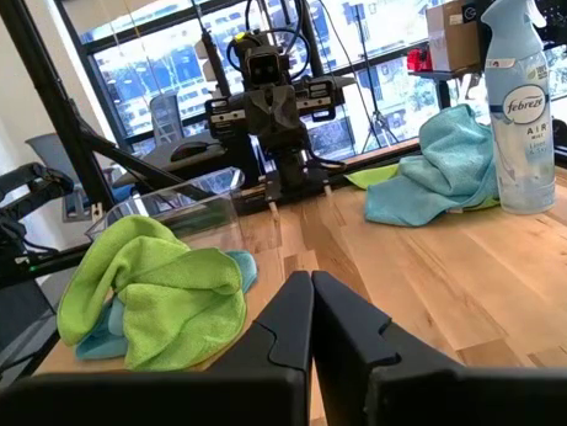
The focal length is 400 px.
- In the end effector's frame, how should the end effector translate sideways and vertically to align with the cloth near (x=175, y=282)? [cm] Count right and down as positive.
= -13, 17
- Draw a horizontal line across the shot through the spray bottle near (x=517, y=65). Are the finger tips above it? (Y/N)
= N
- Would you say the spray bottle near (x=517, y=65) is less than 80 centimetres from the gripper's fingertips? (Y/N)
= Y
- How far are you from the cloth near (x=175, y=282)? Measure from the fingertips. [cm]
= 36
